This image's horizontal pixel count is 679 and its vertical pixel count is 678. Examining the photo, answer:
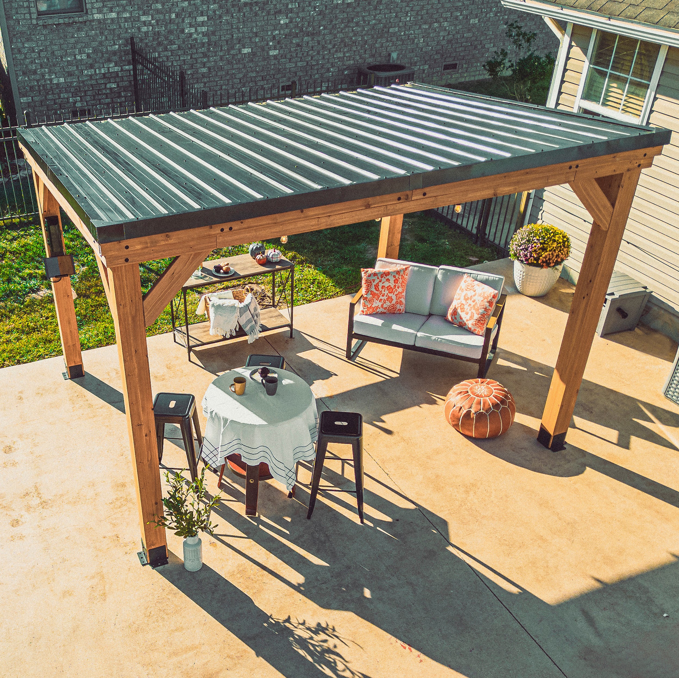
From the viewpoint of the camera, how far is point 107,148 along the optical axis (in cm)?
580

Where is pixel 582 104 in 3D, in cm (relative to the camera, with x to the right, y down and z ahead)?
(337, -325, 982)

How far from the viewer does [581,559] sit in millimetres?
6117

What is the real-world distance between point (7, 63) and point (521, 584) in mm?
12154

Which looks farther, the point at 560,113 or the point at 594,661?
the point at 560,113

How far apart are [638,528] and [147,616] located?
4.33 meters

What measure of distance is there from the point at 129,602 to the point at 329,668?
1.64 metres

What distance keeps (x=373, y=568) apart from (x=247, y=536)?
3.72 ft

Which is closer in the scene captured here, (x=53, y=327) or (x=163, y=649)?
(x=163, y=649)

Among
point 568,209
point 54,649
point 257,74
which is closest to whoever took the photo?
point 54,649

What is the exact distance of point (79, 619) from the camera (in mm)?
5340

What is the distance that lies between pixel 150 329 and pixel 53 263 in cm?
223

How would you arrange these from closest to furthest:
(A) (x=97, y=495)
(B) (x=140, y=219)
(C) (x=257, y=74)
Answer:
(B) (x=140, y=219), (A) (x=97, y=495), (C) (x=257, y=74)

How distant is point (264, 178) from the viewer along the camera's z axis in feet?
16.9

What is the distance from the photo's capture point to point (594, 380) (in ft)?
27.9

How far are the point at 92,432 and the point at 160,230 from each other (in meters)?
3.46

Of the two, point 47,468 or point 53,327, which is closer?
point 47,468

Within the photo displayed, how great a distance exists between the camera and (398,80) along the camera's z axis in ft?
52.6

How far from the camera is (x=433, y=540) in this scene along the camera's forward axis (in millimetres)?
6227

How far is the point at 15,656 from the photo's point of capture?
506 centimetres

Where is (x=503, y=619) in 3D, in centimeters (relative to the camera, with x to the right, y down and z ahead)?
(129, 220, 556)

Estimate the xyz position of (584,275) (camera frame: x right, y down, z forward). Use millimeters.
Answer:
(2311, -602, 6695)

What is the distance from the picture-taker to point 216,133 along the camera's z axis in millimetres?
6215
